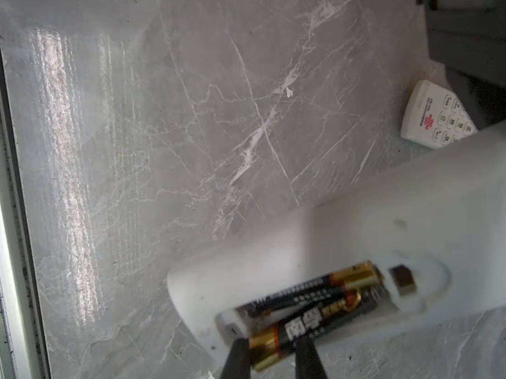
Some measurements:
lateral correction for the tilted battery at x=308, y=324 ... Right.
the seated battery at x=297, y=292 in-plane fingertip correction ... Right: 0.6cm, up: 1.8cm.
the remote control at x=445, y=216 L/R of the fingertips ... Right.
Vertical end effector aim correction toward the remote control at x=445, y=216 (wrist cam) ... Up.
